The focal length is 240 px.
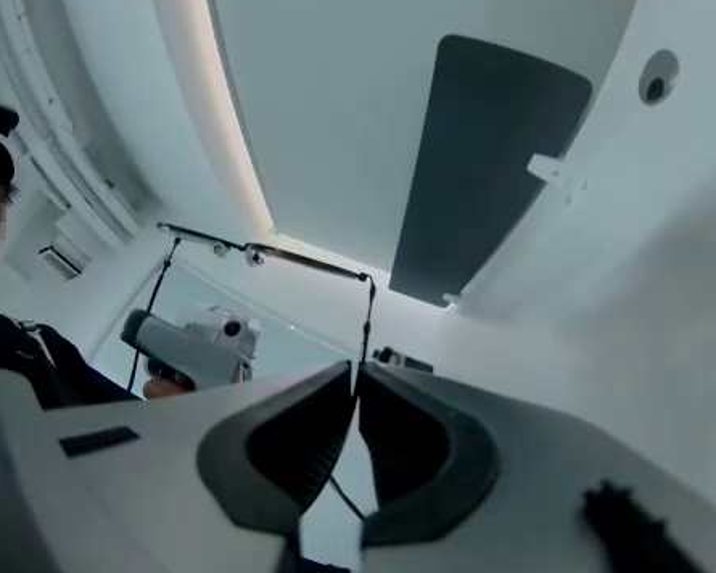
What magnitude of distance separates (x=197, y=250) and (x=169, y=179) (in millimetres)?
441

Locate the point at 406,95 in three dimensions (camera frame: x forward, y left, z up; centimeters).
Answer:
(46.6, -11.8, 45.4)

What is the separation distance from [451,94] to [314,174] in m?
0.614

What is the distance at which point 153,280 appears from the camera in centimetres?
123.5

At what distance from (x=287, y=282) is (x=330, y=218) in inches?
16.18

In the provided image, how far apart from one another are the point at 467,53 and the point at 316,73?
442 mm

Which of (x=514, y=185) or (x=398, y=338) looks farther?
(x=398, y=338)

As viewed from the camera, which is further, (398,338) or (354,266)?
(354,266)

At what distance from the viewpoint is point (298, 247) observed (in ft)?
4.079

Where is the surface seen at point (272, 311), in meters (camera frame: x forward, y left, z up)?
(1.139, 0.406, -0.125)

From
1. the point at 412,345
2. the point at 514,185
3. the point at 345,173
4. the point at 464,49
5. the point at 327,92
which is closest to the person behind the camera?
the point at 464,49

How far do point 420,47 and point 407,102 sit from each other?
135 millimetres

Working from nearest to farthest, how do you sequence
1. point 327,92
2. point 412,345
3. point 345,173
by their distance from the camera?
point 327,92 < point 345,173 < point 412,345

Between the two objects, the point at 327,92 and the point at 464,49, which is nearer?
the point at 464,49

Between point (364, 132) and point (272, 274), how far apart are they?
848 millimetres

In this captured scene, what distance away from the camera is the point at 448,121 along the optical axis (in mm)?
332

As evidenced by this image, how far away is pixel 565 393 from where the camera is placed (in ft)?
0.698

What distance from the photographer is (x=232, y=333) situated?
0.233 meters

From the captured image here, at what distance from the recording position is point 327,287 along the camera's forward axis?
116.0 centimetres

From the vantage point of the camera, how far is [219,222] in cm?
116.2

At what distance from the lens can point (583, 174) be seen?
0.826 ft

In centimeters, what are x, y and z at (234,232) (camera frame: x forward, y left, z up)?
(116.3, 64.8, 26.5)

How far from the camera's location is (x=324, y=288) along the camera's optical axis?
45.65 inches
